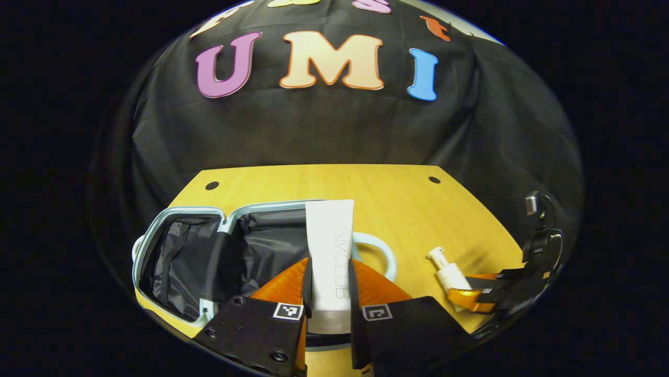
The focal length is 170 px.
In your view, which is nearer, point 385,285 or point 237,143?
point 385,285

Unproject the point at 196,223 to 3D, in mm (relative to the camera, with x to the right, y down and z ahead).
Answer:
(-325, 85, 291)

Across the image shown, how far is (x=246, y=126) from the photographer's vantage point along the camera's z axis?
50.9 centimetres

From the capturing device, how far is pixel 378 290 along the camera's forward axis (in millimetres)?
87

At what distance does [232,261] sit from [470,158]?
3.735 feet

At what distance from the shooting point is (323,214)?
15.6 centimetres

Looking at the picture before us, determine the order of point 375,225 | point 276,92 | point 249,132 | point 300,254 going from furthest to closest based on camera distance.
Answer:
point 249,132 > point 276,92 > point 375,225 > point 300,254

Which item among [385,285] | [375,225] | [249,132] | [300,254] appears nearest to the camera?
[385,285]

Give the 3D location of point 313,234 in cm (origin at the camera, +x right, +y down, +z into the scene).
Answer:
(-1.8, 4.4, 14.6)

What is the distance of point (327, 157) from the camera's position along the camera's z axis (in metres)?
0.64

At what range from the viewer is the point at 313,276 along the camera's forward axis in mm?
119

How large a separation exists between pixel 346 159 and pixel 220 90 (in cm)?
59.4

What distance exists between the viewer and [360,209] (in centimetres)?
42.6

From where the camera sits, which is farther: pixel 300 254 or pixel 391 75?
pixel 391 75

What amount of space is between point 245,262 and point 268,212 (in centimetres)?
12.2

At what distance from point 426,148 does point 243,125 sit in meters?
0.79

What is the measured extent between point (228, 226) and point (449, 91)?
0.98 m

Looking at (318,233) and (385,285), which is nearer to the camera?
(385,285)

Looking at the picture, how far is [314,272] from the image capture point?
0.401 ft

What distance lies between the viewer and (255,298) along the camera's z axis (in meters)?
0.07

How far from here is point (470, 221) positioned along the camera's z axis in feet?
1.25

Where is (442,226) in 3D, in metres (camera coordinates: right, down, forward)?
(0.293, 0.107, 0.369)

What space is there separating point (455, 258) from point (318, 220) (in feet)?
1.15
